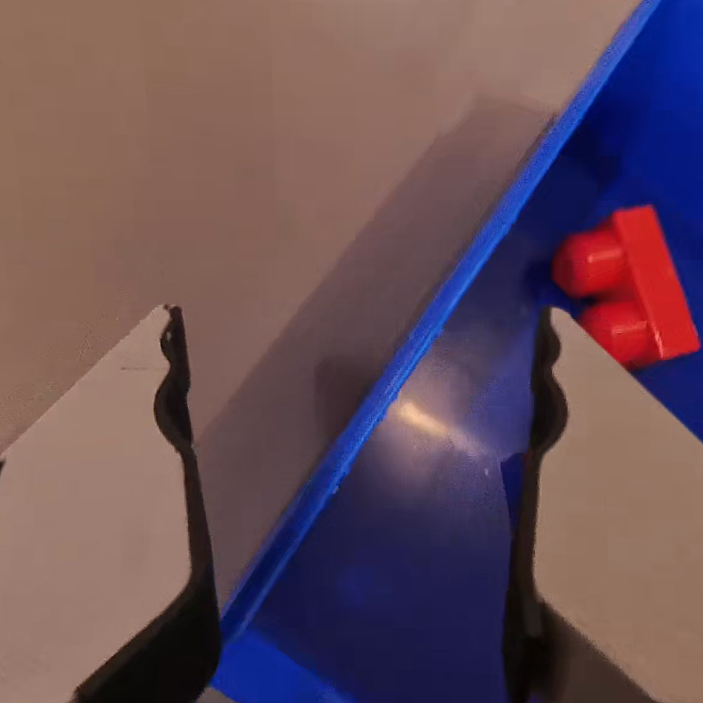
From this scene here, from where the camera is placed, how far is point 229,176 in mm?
259

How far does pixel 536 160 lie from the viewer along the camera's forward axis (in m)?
0.175

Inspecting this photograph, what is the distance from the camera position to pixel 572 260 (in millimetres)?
266

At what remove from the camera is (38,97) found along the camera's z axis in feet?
0.802

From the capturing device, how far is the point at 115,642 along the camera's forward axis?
0.066 metres

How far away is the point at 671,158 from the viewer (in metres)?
0.303

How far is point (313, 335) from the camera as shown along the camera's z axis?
0.252m

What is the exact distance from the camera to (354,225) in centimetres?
26.9

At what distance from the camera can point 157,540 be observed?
0.078m
